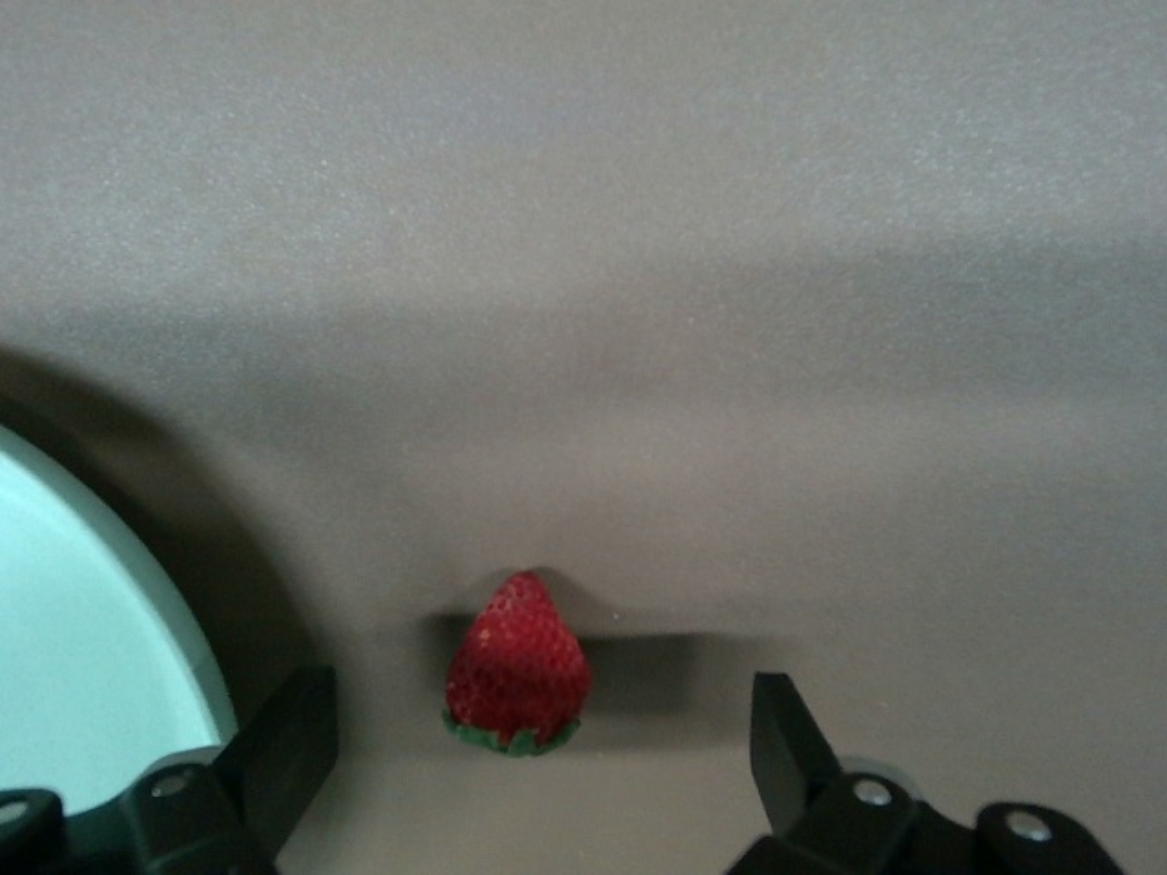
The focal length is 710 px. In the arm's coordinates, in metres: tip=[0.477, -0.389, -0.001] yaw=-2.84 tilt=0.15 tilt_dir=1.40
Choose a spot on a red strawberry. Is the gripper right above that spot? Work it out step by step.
Red strawberry: pixel (518, 668)
Where the gripper would land: (544, 712)
Error right in the image ≈ -0.002 m
Error up in the image ≈ 0.020 m
Image right, in the arm's axes = (cos(yaw), sin(yaw)) = (cos(-2.84), sin(-2.84)) = (-0.955, -0.297)
Image up, in the arm's axes = (-sin(yaw), cos(yaw)) = (0.297, -0.955)
Move = error right × image right + error up × image up = -0.002 × (-0.955, -0.297) + 0.020 × (0.297, -0.955) = (0.008, -0.019) m
Goal = tip + move = (0.477, -0.389) + (0.008, -0.019) = (0.485, -0.408) m
Length of the move = √(0.008² + (-0.019)²) = 0.021 m
Lined up (within 0.02 m)? 0.021 ≥ 0.02, so no
